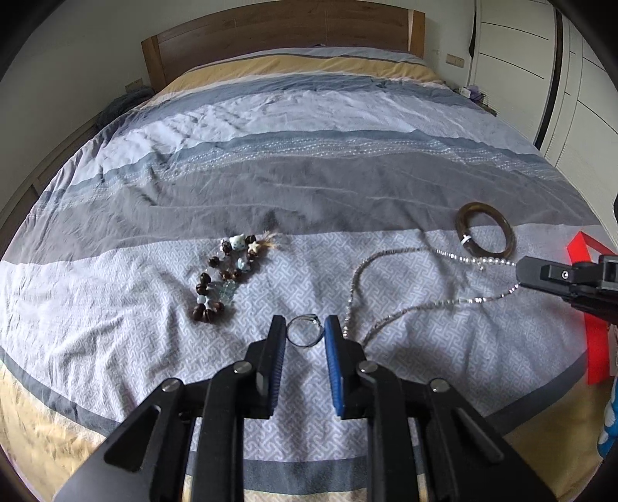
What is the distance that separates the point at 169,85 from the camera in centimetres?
83.0

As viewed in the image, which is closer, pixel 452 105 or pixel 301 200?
pixel 301 200

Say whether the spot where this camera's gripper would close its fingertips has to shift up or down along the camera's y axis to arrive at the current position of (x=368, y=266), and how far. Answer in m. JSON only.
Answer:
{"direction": "up", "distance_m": 0.030}

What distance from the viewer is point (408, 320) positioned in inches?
6.27

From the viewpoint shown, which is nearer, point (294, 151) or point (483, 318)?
point (483, 318)

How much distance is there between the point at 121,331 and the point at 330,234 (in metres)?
0.206

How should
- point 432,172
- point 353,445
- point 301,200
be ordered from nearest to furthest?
point 353,445 → point 301,200 → point 432,172

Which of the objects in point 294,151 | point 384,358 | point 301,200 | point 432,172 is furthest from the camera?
point 294,151

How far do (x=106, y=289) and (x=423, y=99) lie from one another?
0.880 meters

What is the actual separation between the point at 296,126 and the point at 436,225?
312 mm

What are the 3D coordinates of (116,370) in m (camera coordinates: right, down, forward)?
(-0.154, 0.090, 0.130)

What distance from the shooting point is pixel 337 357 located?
0.086 metres

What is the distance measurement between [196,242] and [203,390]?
0.165 m

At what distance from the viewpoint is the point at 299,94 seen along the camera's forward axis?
1.781ft

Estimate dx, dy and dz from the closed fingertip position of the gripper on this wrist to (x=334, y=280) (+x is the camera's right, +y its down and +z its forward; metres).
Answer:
(0.022, -0.019, 0.050)

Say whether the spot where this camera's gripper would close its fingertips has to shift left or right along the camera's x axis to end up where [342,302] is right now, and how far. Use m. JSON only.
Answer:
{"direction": "right", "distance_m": 0.027}

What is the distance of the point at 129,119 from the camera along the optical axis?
710mm

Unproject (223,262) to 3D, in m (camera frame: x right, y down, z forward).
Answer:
(-0.071, 0.002, 0.193)

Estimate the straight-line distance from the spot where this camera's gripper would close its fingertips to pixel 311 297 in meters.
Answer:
0.043

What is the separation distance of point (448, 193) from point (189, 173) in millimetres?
351

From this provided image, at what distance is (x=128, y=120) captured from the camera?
70.3cm

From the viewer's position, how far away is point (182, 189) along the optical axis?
27.3cm

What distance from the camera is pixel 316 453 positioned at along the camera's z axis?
0.107 meters

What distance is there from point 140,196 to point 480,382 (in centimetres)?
44.2

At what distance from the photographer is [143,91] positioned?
1.026m

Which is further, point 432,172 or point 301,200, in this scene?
point 432,172

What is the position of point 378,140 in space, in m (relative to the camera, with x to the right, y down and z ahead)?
(0.118, -0.193, 0.336)
